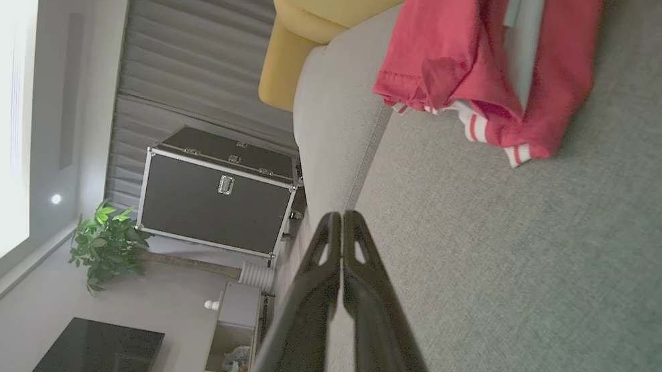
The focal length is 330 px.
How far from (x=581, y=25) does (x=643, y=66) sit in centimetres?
3.1

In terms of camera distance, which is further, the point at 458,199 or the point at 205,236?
the point at 205,236

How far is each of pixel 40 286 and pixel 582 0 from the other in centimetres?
385.7

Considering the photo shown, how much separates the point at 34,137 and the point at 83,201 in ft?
3.700

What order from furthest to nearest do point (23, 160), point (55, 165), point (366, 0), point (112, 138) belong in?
point (112, 138)
point (55, 165)
point (23, 160)
point (366, 0)

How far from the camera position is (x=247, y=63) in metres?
3.426

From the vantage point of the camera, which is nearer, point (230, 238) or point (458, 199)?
point (458, 199)

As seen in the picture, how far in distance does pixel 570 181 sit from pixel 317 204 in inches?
24.73

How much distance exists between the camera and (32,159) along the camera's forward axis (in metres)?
2.820

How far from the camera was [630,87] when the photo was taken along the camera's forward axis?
0.128 meters

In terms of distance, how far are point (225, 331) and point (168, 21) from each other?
2.923 m

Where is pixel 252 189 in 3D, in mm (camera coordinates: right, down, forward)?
(-641, 28, 2721)

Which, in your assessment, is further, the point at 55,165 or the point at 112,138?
the point at 112,138

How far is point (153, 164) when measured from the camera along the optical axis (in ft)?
8.371

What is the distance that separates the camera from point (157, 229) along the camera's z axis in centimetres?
273.6

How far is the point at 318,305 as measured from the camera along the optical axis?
0.232ft

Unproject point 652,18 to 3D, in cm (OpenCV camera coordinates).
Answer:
(12.9, -6.8, 12.6)

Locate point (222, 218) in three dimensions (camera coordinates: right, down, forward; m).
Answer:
(-0.903, 0.271, 2.778)

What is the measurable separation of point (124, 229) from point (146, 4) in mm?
2143

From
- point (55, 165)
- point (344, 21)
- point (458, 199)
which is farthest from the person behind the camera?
point (55, 165)

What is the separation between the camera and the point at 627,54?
13.2 cm

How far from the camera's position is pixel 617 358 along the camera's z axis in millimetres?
107

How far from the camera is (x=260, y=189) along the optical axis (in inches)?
107.46
